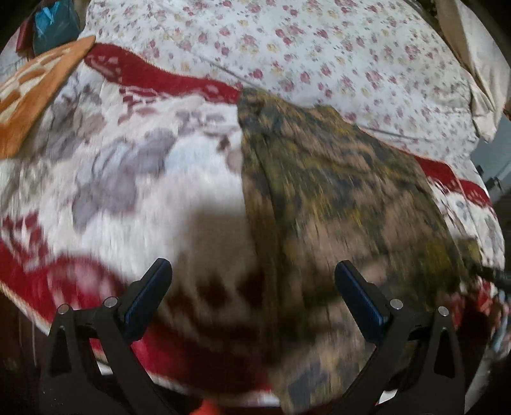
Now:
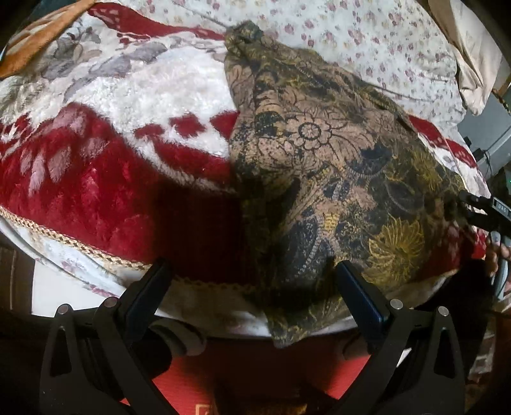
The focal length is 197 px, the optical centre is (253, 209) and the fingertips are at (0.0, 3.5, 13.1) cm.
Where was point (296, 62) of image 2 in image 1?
[319, 156]
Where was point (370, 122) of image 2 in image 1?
[389, 229]
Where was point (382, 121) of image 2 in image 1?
[401, 215]
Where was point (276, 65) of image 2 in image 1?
[298, 175]
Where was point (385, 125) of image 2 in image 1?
[403, 217]
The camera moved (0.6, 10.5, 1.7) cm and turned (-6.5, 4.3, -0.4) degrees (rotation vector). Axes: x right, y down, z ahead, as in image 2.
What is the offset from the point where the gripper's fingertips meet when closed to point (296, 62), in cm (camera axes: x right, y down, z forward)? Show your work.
In image 1: (319, 156)
Lens distortion: too large to triangulate
Depth by eye ≈ 20.0 cm
Right of the camera ≈ 5.7 cm
Down from the camera ≈ -19.2 cm
Offset = (right, down, depth) − fingertips = (5.7, -19.2, 20.0) − (0.0, 3.5, 13.1) = (5.7, -22.7, 6.9) cm
Is that point where the fingertips would close? no
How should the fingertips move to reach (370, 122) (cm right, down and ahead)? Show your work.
In image 1: (389, 229)
Lens distortion: too large to triangulate
Depth by eye ≈ 18.8 cm
Right of the camera ≈ 14.1 cm
Down from the camera ≈ -10.3 cm
Offset = (right, down, depth) − fingertips = (14.1, -10.3, 18.8) − (0.0, 3.5, 13.1) = (14.1, -13.8, 5.7) cm
Is that point where the fingertips would close? no
